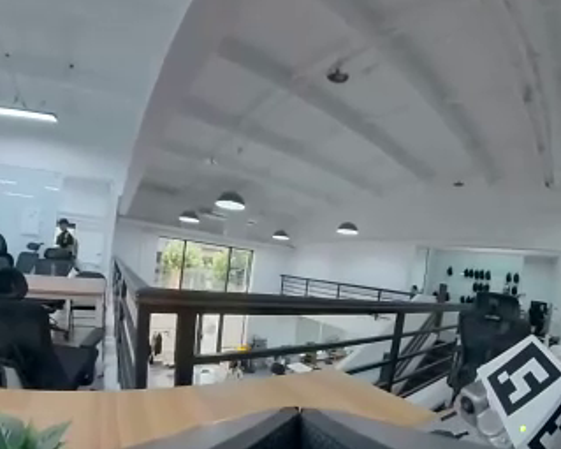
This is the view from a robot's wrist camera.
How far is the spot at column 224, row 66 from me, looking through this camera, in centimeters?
Looks like 351.2 cm.
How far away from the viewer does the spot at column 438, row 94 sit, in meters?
3.117 m.
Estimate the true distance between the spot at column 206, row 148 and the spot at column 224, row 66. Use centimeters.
My estimate is 233.2 cm.
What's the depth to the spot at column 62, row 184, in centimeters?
About 426.9 cm.
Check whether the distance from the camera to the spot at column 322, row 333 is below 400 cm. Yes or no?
no
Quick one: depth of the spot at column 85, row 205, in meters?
4.507 m.
